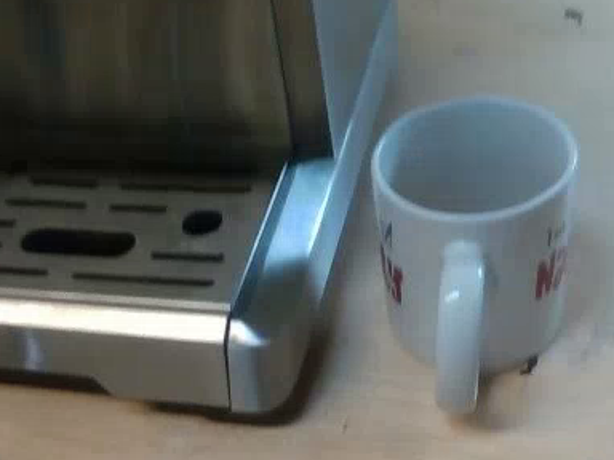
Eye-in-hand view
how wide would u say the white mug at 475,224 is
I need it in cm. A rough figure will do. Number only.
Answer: 8
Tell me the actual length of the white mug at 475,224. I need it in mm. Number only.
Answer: 120
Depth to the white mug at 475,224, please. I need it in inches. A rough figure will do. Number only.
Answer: 15
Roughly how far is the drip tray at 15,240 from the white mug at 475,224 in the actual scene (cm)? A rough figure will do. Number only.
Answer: 22
